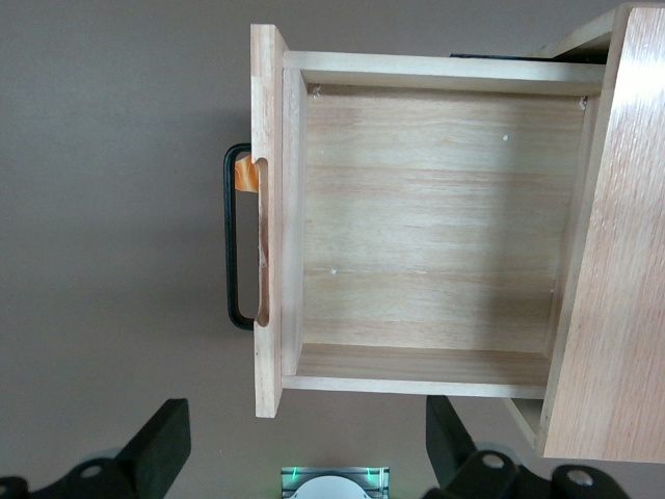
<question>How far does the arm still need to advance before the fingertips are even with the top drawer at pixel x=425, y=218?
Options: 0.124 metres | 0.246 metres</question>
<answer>0.246 metres</answer>
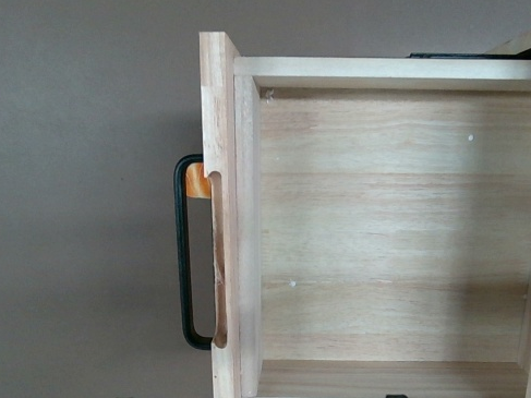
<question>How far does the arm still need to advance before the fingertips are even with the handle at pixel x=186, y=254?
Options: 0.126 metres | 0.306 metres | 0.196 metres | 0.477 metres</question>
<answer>0.196 metres</answer>
